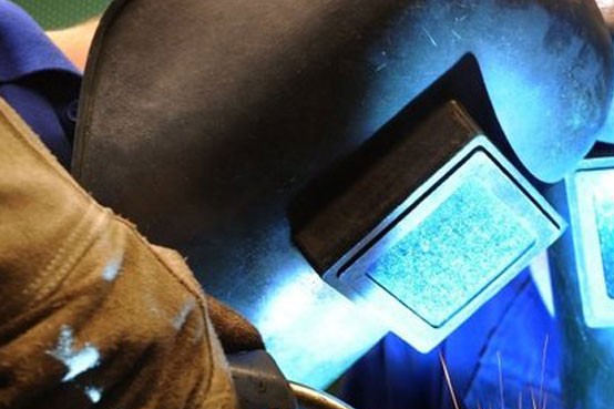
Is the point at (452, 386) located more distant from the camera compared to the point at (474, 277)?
Yes.
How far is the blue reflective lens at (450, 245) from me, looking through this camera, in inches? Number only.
39.6
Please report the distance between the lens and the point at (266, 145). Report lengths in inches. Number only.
37.5
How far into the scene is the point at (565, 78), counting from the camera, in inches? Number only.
39.8
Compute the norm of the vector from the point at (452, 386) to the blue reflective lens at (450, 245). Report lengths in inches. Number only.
17.3
